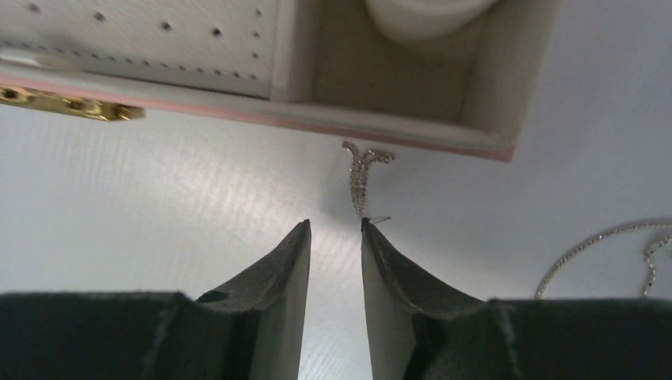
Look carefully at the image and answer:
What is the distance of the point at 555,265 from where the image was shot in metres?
0.163

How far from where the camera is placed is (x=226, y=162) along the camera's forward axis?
16.5cm

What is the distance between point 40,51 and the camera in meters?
0.082

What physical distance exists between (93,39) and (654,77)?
193mm

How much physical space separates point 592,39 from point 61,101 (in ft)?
0.595

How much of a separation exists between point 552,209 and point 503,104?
110 mm

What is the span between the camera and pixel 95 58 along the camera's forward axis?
8.1 cm

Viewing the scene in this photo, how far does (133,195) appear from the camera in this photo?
17.6cm

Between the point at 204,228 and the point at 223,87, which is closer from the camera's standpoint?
the point at 223,87

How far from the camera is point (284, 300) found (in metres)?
0.074

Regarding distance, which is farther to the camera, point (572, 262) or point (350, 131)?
point (572, 262)

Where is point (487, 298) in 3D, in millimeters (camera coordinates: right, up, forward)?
(75, -55, 171)

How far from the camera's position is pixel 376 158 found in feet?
0.515

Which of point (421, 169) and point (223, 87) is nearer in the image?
point (223, 87)

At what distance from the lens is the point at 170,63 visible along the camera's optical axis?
79 mm

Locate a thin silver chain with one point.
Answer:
(595, 240)

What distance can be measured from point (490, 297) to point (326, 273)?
0.274 ft

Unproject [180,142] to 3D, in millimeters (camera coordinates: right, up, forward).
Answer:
(-77, 23, 165)
